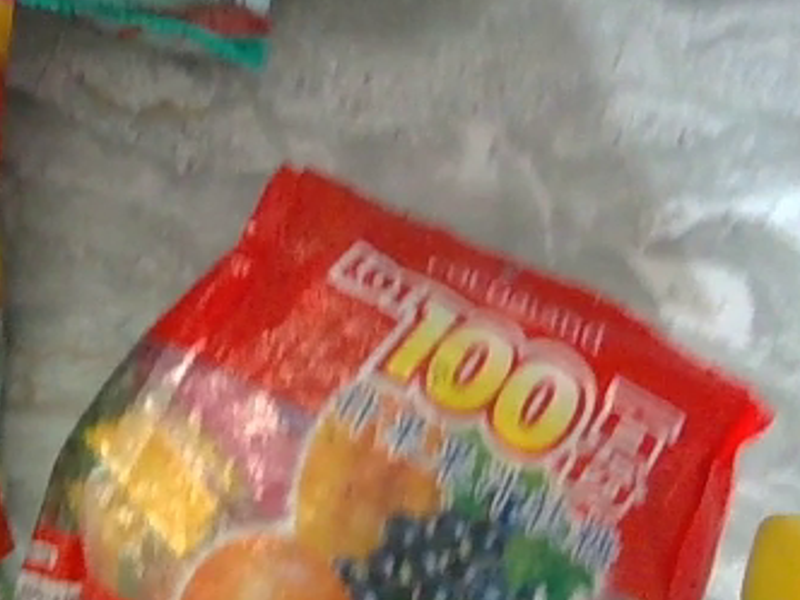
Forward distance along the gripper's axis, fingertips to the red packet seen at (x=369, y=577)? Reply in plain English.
The approach-axis offset between the TCP and the red packet is 6.6 centimetres.
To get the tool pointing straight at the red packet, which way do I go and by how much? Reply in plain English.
The sideways and vertical offset from the gripper's axis to the red packet is 1.8 centimetres right and 7.1 centimetres down.
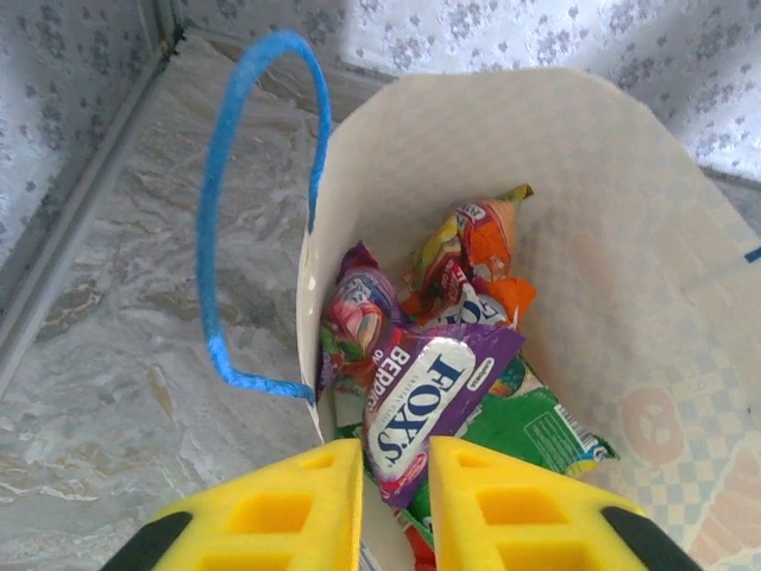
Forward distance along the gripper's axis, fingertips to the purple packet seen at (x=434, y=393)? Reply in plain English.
The approach-axis offset between the TCP and the purple packet seen at (x=434, y=393) is 15.4 centimetres.
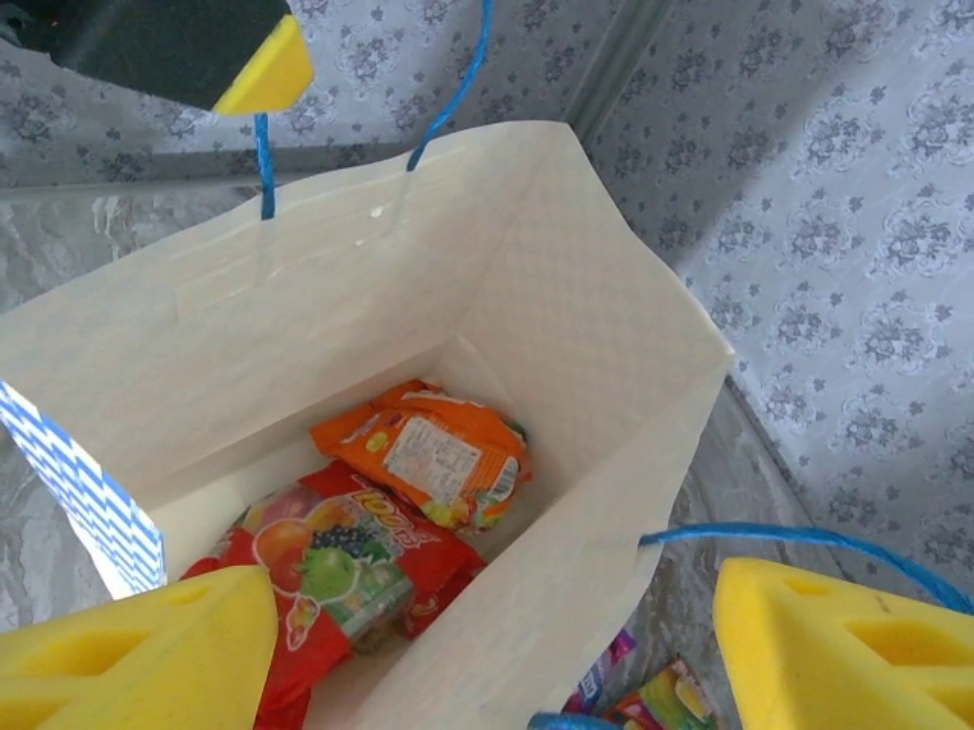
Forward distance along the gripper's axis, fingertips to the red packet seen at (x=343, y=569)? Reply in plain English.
The approach-axis offset between the TCP and the red packet seen at (x=343, y=569) is 19.5 centimetres.
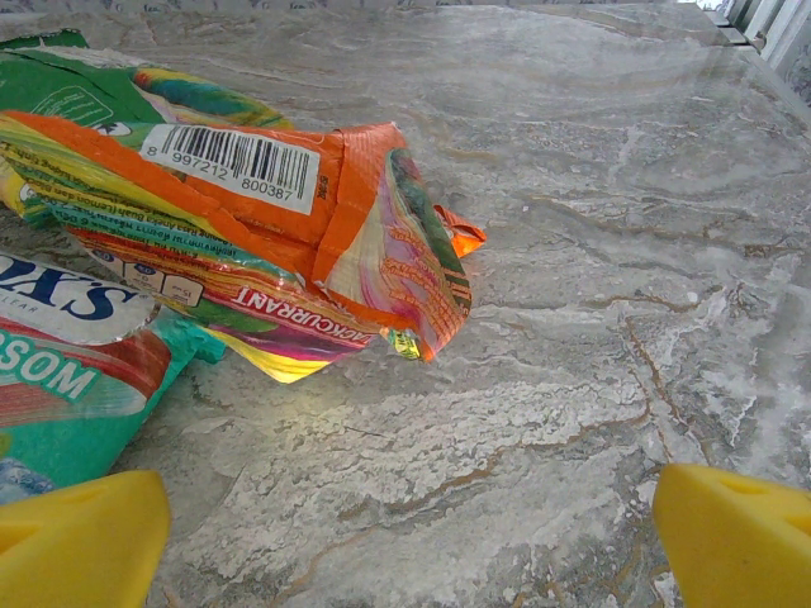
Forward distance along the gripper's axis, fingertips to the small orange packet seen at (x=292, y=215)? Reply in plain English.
The approach-axis offset between the TCP and the small orange packet seen at (x=292, y=215) is 3.8 centimetres.
